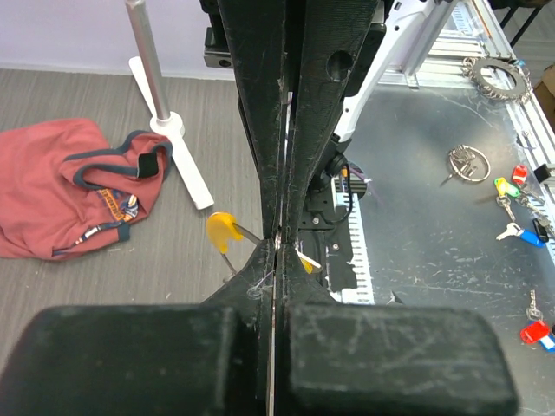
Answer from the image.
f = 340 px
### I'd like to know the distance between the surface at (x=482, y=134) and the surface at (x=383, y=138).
22.1 centimetres

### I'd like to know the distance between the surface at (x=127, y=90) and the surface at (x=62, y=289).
39.2 centimetres

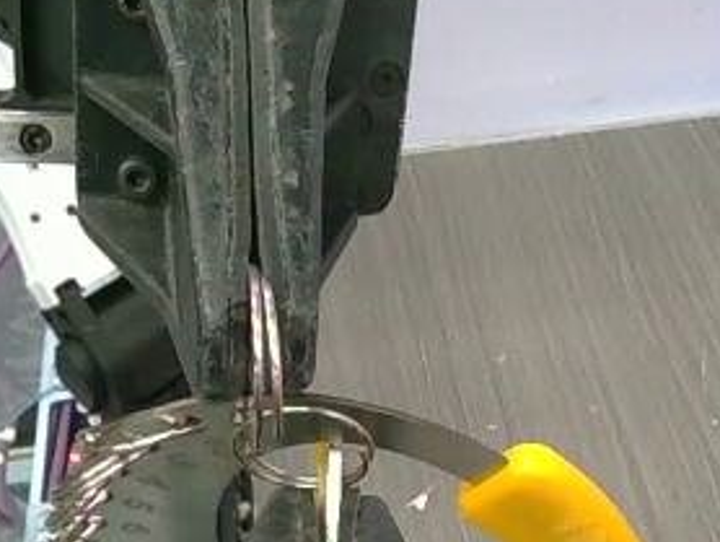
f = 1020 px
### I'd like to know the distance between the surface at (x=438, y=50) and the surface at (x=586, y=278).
23.8 centimetres

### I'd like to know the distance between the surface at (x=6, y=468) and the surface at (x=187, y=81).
55.0 centimetres

